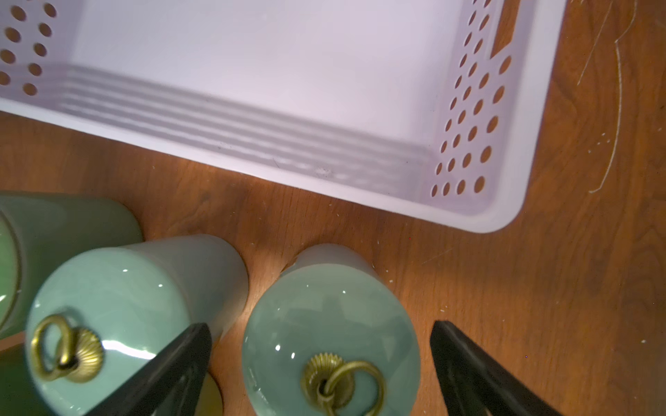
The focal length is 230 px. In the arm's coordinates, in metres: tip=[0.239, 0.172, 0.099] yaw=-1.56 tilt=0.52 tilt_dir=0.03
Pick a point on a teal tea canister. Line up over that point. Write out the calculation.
Teal tea canister: pixel (331, 358)
Where the gripper would land: (323, 338)
Error right in the image ~ 0.003 m
Error up in the image ~ -0.004 m
Image right, in the arm's axes = (cos(yaw), sin(yaw)) = (cos(-1.56), sin(-1.56)) = (0.011, -1.000)
Image up, in the arm's axes = (-sin(yaw), cos(yaw)) = (1.000, 0.011)
Move = error right * image right + error up * image up = 0.003 * (0.011, -1.000) + (-0.004) * (1.000, 0.011) = (-0.004, -0.003) m
Target = tip + move = (0.239, 0.172) + (-0.004, -0.003) = (0.235, 0.169) m
Length of the move = sqrt((-0.004)**2 + (-0.003)**2) = 0.005 m
Lined up before moving (within 0.02 m)? 0.005 < 0.02, so yes
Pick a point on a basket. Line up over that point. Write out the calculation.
Basket: pixel (361, 101)
Where the gripper would land: (323, 338)
Error right in the image ~ 0.028 m
Error up in the image ~ 0.132 m
Image right, in the arm's axes = (cos(yaw), sin(yaw)) = (cos(-1.56), sin(-1.56)) = (0.011, -1.000)
Image up, in the arm's axes = (-sin(yaw), cos(yaw)) = (1.000, 0.011)
Move = error right * image right + error up * image up = 0.028 * (0.011, -1.000) + 0.132 * (1.000, 0.011) = (0.132, -0.027) m
Target = tip + move = (0.239, 0.172) + (0.132, -0.027) = (0.371, 0.145) m
Length of the move = sqrt(0.132**2 + (-0.027)**2) = 0.135 m
Lined up before moving (within 0.02 m)? 0.135 >= 0.02, so no
